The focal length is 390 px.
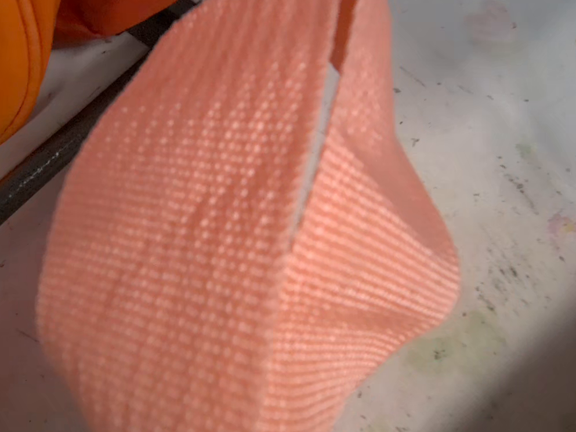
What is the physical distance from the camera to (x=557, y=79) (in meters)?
0.260

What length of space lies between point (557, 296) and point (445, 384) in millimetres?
76

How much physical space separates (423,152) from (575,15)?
0.159m

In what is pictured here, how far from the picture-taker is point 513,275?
211mm

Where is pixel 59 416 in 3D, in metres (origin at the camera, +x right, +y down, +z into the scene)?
(-0.092, 0.075, 0.146)

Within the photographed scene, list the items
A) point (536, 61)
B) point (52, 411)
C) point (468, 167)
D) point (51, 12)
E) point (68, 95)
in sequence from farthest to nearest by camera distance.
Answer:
point (536, 61) > point (468, 167) > point (68, 95) > point (52, 411) > point (51, 12)

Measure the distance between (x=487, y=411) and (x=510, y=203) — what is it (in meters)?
0.099

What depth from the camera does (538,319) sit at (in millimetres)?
206

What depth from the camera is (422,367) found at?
0.610ft

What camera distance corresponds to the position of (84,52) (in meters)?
0.194

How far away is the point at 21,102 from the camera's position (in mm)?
146

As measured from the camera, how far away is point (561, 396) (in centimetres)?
19.7

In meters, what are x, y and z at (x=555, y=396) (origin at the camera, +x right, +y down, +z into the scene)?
(0.119, 0.076, 0.196)

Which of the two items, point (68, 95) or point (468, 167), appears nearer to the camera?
point (68, 95)

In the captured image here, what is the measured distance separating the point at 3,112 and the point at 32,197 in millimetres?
38

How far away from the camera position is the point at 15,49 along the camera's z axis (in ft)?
0.415

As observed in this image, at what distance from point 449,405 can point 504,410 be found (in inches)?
1.02

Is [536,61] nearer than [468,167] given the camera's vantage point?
No

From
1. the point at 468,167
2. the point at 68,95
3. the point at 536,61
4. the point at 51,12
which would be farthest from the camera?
the point at 536,61

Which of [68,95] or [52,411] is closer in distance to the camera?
[52,411]

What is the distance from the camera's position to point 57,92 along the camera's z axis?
184 mm

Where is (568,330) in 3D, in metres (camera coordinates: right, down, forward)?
(0.132, 0.051, 0.208)
